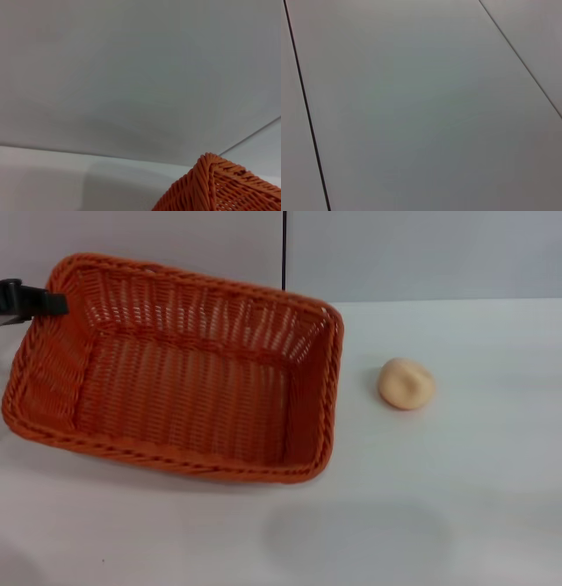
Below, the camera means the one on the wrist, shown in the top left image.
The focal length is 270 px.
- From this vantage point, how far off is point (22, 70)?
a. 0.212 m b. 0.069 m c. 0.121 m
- a
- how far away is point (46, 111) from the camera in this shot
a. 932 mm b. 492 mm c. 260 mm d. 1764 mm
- c
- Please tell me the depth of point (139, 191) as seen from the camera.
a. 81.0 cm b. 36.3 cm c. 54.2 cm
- b
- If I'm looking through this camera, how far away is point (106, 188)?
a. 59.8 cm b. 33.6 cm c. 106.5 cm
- b
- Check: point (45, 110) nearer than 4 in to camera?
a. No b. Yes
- a
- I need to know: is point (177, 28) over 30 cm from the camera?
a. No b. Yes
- a
